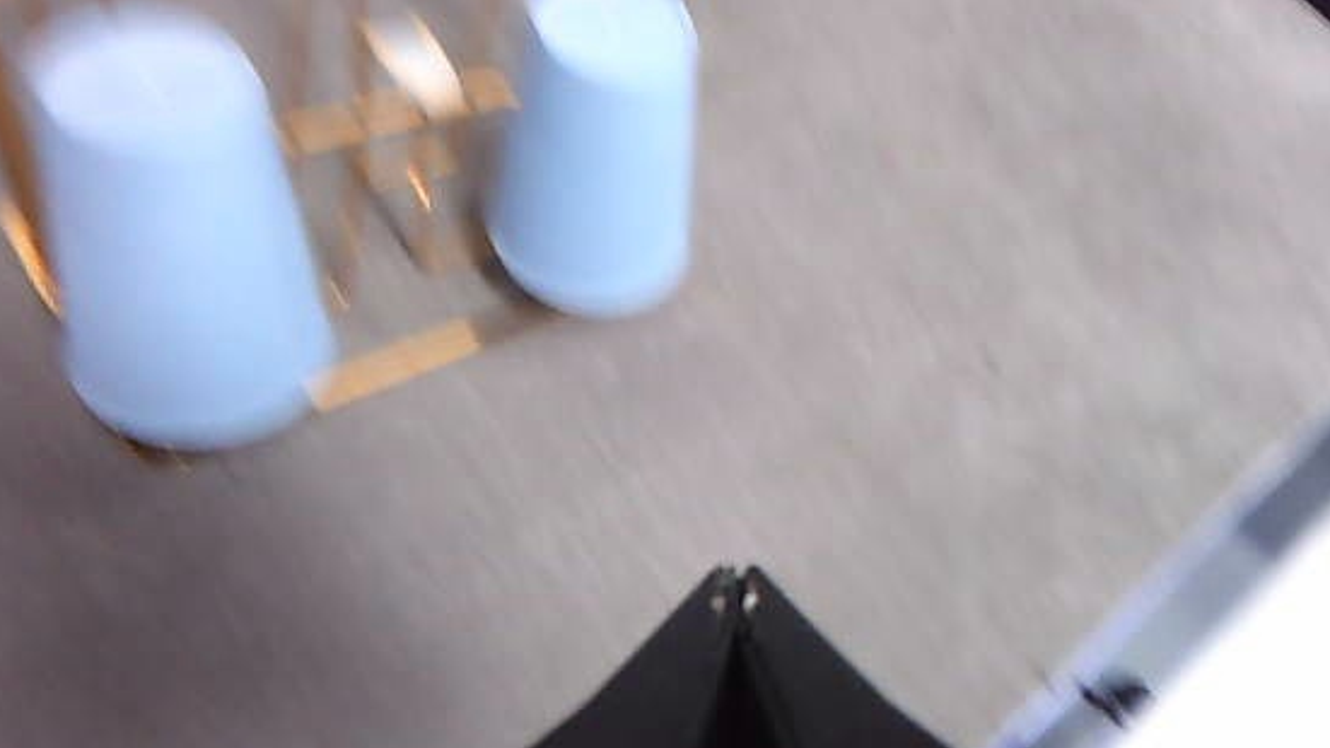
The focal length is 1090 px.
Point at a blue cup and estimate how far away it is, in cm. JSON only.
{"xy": [590, 194], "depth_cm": 40.8}
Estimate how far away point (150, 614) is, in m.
0.371
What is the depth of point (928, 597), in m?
0.462
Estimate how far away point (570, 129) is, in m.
0.387
